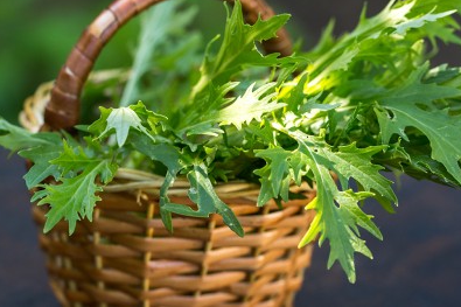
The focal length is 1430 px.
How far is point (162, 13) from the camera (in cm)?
115.6
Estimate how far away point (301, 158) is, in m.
0.879
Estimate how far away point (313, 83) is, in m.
0.959
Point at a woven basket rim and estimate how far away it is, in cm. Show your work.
Position in the image: (131, 174)
Endpoints: (23, 104), (306, 193)
Size in pixels = sqrt((306 - 23)^2 + (193 - 104)^2) = 297 px
True size ≈ 19.0 cm
Depth = focal length * true size / size in pixels = 1430 * 19.0 / 297 = 91.5 cm
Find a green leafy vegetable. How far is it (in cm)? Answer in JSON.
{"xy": [308, 118], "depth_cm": 93.3}
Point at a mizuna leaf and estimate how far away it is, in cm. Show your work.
Position in the image: (72, 196)
Endpoints: (44, 223), (110, 167)
Size in pixels = sqrt((110 - 44)^2 + (223 - 167)^2) = 87 px
True size ≈ 5.3 cm
Depth = focal length * true size / size in pixels = 1430 * 5.3 / 87 = 87.1 cm
